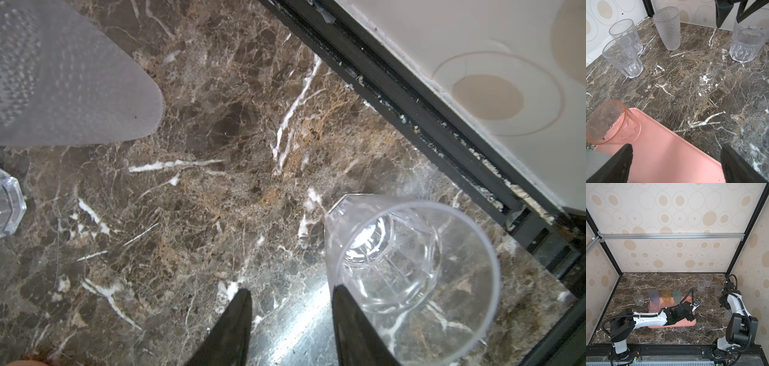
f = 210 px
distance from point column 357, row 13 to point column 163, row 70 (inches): 8
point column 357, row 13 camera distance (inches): 8
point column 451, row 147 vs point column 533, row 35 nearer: point column 533, row 35
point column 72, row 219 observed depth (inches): 7
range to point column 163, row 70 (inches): 7
